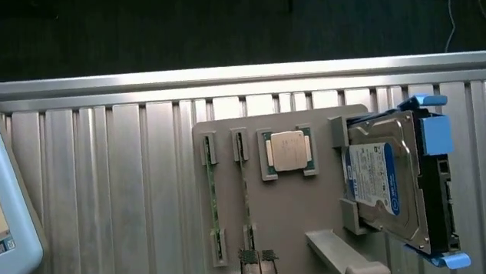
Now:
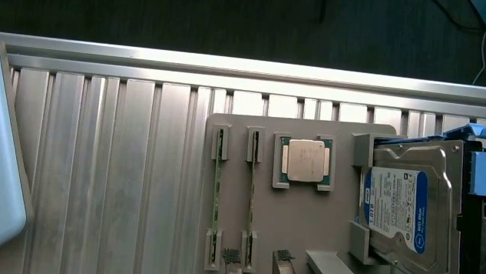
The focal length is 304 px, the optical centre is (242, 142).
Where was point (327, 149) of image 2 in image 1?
[306, 137]
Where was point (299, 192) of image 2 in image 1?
[288, 181]
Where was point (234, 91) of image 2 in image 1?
[212, 98]
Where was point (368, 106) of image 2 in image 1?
[338, 90]
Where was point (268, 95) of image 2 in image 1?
[244, 96]
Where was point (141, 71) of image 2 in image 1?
[124, 96]
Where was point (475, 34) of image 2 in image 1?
out of view
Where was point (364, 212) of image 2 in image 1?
[349, 187]
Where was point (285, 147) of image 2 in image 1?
[267, 142]
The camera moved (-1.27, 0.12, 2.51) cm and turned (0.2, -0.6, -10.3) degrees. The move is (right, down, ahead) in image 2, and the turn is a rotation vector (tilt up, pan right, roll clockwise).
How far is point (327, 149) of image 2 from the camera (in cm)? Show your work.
Match in image 1: (306, 137)
Lens distortion: small
Without the rotation = (306, 137) rotated by (-0.2, 0.6, 10.3) degrees = (309, 150)
Parallax in x = 309 − 327 = -18 px
Pixels from centre = 309 − 242 = 67 px
Depth = (focal length × move right − pixels from centre × move ahead) / parallax = (304 × (-1.27) − 67 × 2.51) / (-18) = (-386.08 − 168.17) / (-18) = -554.25 / (-18) = 30.8 cm
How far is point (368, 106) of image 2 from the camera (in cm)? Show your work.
Match in image 1: (338, 90)
Lens distortion: small
Without the rotation = (338, 90) rotated by (-0.2, 0.6, 10.3) degrees = (349, 109)
Parallax in x = 349 − 368 = -19 px
Pixels from centre = 349 − 242 = 107 px
Depth = (focal length × move right − pixels from centre × move ahead) / parallax = (304 × (-1.27) − 107 × 2.51) / (-19) = (-386.08 − 268.57) / (-19) = -654.65 / (-19) = 34.5 cm
